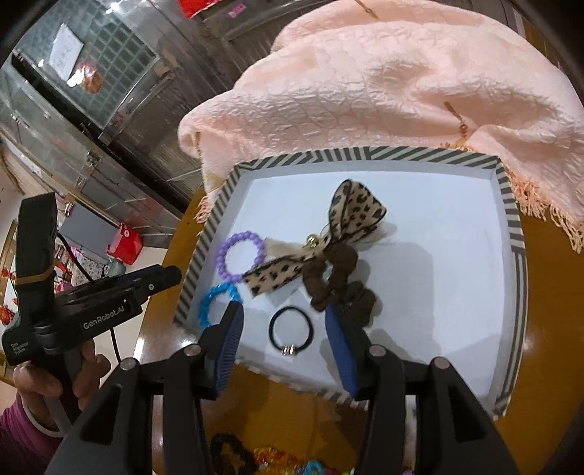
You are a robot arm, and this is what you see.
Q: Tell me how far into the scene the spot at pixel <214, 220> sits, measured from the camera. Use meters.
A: It's about 0.273 m away.
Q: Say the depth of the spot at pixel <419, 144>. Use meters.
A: It's about 0.213 m away.
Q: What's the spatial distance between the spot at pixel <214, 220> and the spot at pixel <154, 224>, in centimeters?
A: Straight line: 187.7 cm.
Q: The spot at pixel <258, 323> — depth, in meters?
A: 0.217 m from the camera.
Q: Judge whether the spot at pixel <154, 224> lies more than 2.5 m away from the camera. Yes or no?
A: No
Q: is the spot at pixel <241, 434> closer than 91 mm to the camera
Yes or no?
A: No
